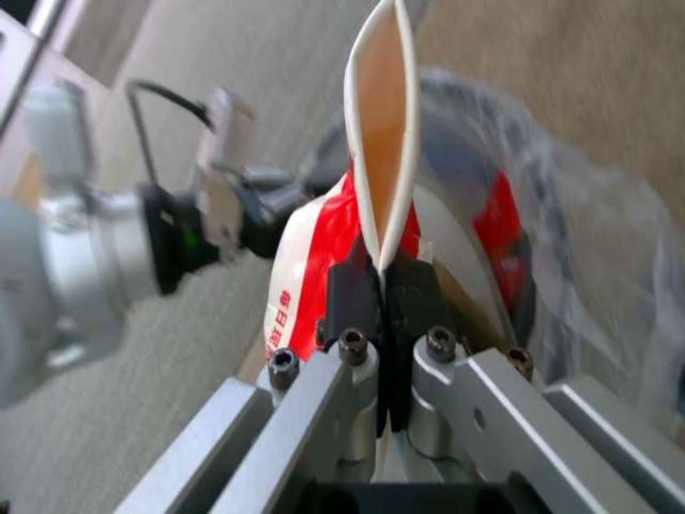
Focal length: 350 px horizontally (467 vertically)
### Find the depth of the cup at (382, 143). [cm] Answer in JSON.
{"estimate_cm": 13.7}

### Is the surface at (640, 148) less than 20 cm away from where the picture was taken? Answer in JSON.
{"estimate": false}

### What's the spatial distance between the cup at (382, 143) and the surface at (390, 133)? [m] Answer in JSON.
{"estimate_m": 0.004}

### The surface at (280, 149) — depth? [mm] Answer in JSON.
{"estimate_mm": 907}

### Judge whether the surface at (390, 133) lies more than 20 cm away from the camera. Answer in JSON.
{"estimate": false}

